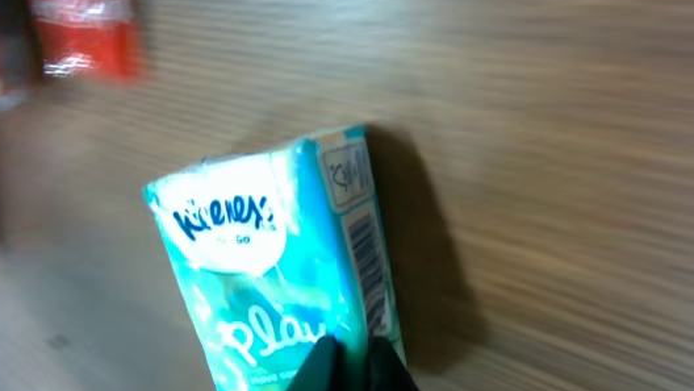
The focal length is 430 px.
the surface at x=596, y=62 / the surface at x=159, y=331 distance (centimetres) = 18
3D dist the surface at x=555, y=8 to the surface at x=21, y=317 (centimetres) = 33
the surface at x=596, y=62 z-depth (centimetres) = 7
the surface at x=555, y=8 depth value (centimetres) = 7
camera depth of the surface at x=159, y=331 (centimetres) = 18
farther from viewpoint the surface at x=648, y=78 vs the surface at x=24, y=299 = surface at x=24, y=299
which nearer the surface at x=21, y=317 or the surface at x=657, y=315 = surface at x=657, y=315
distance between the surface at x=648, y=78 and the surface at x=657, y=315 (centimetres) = 4
